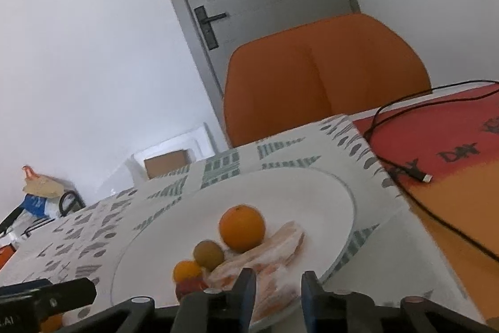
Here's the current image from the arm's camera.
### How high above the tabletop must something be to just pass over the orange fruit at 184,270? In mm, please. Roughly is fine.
~27 millimetres.

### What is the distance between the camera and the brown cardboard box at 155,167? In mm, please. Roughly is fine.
~1747 millimetres.

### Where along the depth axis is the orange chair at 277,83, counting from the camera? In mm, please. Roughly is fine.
~733 millimetres.

